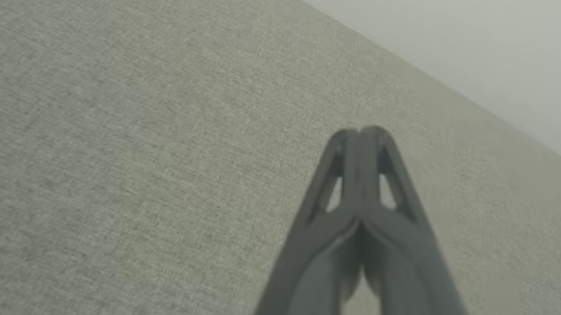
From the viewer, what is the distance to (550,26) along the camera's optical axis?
2.026ft

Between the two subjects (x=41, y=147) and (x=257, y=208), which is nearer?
(x=41, y=147)

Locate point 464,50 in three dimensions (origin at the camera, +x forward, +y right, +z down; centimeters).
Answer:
(65.8, 25.1, -14.7)

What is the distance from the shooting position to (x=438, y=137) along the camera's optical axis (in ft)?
1.299

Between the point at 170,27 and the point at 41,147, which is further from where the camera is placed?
the point at 170,27

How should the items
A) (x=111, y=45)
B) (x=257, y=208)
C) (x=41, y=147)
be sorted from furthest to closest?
(x=111, y=45) > (x=257, y=208) > (x=41, y=147)

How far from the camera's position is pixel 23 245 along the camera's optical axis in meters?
0.202

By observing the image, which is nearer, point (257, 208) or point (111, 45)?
point (257, 208)

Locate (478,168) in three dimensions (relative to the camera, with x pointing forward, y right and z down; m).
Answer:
(0.388, 0.157, 0.010)

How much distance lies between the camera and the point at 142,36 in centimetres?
31.0

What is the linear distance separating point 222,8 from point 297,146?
13.8cm

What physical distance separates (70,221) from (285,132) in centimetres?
12.9

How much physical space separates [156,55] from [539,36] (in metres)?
0.540

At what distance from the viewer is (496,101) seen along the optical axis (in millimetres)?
694

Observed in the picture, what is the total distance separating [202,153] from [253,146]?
31mm

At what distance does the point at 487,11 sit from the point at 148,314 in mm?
579

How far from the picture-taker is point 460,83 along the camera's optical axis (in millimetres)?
686

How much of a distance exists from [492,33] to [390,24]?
0.140 meters

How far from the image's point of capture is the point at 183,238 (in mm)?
232

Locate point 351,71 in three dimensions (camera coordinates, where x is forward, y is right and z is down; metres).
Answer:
(0.414, 0.058, -0.072)

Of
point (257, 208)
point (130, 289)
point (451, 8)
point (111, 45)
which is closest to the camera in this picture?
point (130, 289)

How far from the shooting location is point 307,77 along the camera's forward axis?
0.367 meters

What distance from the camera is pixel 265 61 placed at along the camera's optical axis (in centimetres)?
35.3
